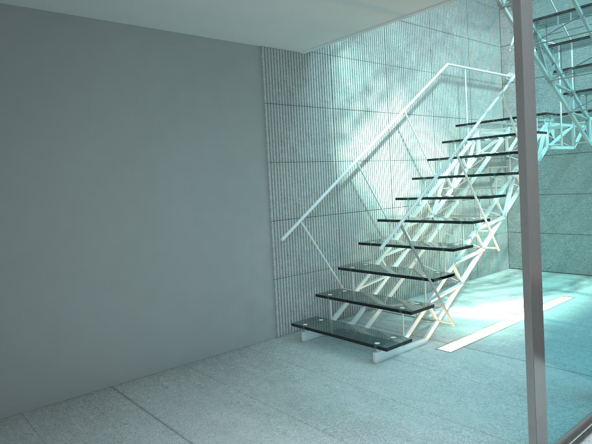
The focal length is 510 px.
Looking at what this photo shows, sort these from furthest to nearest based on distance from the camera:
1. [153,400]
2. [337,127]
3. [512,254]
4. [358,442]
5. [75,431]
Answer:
[512,254] > [337,127] > [153,400] > [75,431] > [358,442]

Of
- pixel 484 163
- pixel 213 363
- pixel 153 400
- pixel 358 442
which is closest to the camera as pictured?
pixel 358 442

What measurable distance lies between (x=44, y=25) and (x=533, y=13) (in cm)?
227

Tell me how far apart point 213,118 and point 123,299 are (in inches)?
48.2

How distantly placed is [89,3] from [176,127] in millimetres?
816

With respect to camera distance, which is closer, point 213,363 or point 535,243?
point 535,243

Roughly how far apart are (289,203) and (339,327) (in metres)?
0.92

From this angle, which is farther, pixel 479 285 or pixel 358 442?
pixel 479 285

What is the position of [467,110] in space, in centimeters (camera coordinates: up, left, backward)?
(94, -173, -515)

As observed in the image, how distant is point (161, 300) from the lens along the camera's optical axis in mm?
3003

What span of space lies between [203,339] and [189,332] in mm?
115

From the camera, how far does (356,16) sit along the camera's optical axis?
296 cm

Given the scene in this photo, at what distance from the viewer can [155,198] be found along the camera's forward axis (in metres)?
2.99

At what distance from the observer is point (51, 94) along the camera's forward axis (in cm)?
262

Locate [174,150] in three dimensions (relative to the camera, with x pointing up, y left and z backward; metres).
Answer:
(0.32, 0.73, -3.07)

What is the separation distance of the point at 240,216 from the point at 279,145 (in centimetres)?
58

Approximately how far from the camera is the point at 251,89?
3.43 metres

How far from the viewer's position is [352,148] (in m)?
4.05

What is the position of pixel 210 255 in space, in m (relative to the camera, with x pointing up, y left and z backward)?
(-0.32, 0.54, -3.22)

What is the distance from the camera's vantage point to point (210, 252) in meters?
3.22

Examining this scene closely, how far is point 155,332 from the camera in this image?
2982 millimetres

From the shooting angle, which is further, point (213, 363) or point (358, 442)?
point (213, 363)

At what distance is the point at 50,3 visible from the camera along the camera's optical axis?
8.23 ft
